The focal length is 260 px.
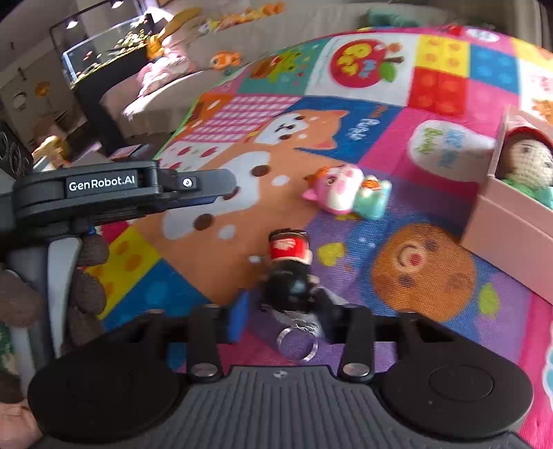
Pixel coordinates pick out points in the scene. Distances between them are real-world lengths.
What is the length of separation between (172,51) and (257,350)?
7.408 feet

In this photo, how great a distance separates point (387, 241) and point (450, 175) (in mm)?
118

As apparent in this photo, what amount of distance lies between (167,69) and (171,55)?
187 millimetres

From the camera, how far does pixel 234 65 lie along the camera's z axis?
1.28m

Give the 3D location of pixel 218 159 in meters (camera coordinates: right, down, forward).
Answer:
(-0.086, -0.102, 0.338)

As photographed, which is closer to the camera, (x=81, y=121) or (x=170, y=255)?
(x=170, y=255)

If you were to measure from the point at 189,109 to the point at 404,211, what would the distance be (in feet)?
3.98

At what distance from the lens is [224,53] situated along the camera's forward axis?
1284mm

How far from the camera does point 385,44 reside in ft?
1.18

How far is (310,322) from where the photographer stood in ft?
0.52

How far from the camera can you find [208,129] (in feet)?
1.58

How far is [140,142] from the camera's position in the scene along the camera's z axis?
5.082 feet

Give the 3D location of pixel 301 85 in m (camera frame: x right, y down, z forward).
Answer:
(0.041, -0.296, 0.452)

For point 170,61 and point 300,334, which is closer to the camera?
point 300,334

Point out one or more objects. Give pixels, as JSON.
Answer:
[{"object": "knitted doll", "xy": [527, 162]}]

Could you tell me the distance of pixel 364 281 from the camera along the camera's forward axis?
17.0 centimetres

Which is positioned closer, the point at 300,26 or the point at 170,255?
the point at 170,255

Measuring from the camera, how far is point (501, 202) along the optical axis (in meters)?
0.12
